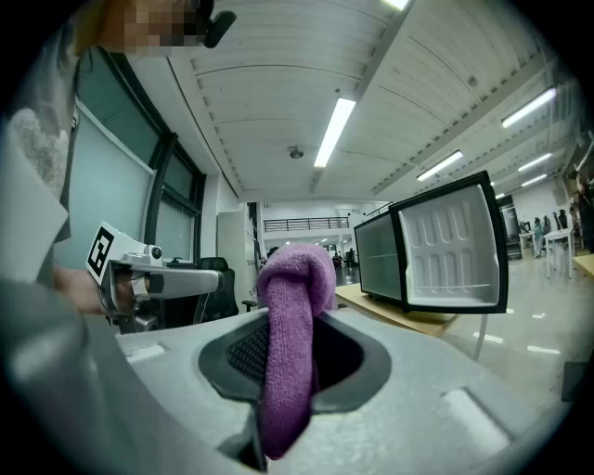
proximity winner the point at (329, 172) vs the folded purple cloth at (288, 343): folded purple cloth at (288, 343)
the point at (194, 186) vs the point at (406, 323) depth delta (cm): 147
d(the folded purple cloth at (288, 343), the point at (329, 172)) (cm): 322
